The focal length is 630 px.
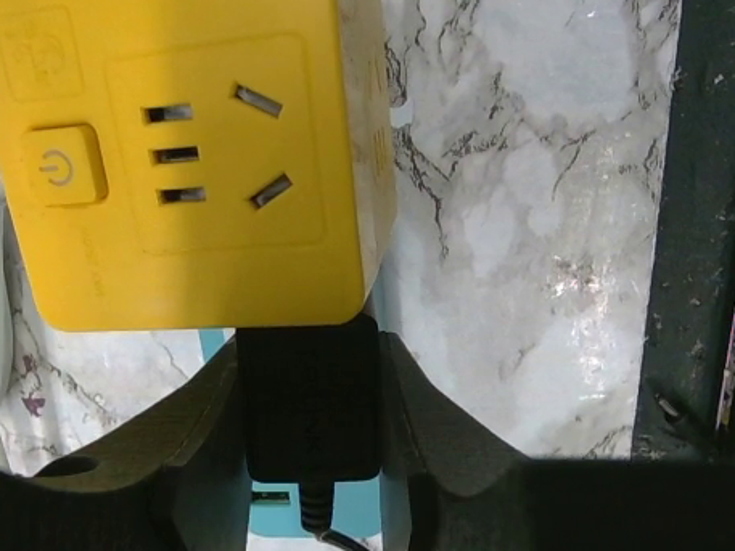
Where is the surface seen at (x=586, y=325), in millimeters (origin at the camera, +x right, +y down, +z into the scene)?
(67, 15, 194)

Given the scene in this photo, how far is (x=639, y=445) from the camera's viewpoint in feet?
0.706

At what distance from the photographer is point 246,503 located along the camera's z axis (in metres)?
0.120

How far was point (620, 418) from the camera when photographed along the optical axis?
20.4 centimetres

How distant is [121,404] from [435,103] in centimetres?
15.0

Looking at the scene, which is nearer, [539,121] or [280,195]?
[280,195]

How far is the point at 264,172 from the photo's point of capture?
93 millimetres

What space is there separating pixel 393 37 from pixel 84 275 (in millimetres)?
109

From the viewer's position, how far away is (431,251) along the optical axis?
0.191 meters

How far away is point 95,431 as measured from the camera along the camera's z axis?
8.96 inches

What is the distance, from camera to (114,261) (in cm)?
10.0

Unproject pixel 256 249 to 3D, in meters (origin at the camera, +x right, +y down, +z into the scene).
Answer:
(-0.017, -0.004, 0.098)

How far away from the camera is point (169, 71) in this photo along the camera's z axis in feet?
0.290

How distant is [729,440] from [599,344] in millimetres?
59

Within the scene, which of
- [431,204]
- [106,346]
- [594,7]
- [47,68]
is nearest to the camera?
[47,68]

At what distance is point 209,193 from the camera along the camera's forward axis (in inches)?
3.74

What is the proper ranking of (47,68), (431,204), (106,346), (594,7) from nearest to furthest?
(47,68)
(594,7)
(431,204)
(106,346)

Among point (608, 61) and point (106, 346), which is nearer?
point (608, 61)

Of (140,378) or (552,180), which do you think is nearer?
(552,180)

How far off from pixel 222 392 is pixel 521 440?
5.32 inches

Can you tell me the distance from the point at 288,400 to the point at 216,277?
0.040m

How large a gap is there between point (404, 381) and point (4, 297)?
14.9 cm

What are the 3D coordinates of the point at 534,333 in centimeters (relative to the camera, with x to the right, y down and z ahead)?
(5.2, 1.8, 19.7)
